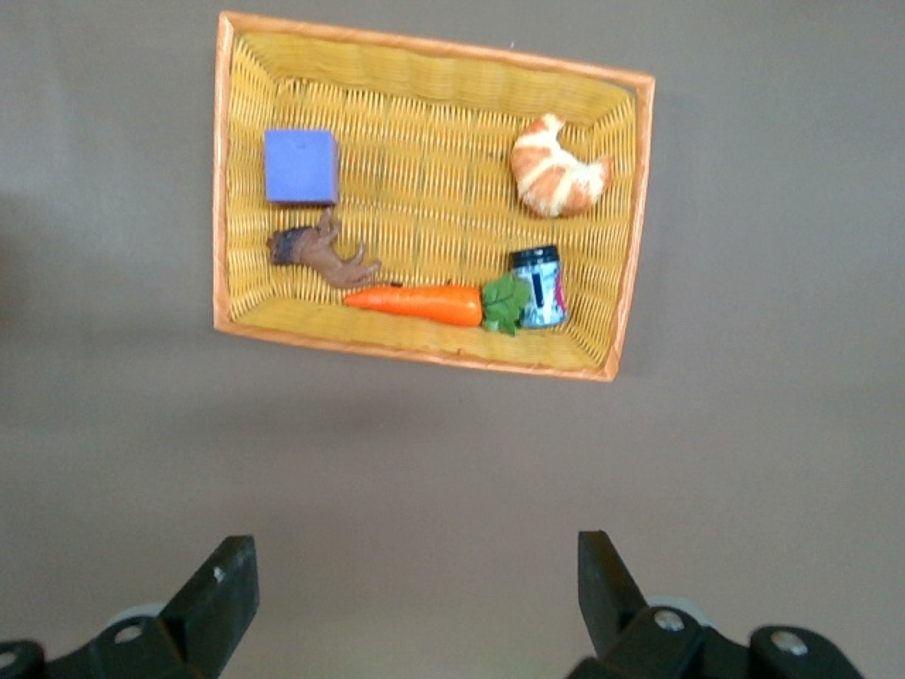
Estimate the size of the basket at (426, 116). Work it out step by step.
Real size ≈ 39.5 cm
Edge pixels: (215, 172), (641, 229)
Apparent size = √((641 − 215)² + (229 − 172)²) = 430 px
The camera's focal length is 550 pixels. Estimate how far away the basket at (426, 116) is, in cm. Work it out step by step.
Distance = focal length × real size / apparent size = 550 × 39.5 / 430 = 50.5 cm
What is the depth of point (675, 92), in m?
0.552
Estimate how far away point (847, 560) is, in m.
0.635
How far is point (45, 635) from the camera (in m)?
0.620
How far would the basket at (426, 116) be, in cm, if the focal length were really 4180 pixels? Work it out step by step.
Distance = focal length × real size / apparent size = 4180 × 39.5 / 430 = 384.0 cm
